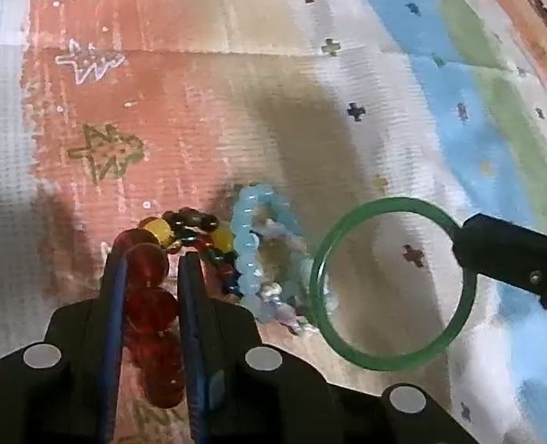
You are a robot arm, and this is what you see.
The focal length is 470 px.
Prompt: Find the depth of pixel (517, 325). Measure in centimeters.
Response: 34 centimeters

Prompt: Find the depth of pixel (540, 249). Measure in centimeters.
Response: 16 centimeters

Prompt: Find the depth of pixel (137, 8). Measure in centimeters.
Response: 29 centimeters

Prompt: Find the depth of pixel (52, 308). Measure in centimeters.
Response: 20 centimeters

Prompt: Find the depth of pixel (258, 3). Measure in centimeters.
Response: 34 centimeters

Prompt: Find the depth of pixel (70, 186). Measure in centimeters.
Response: 22 centimeters

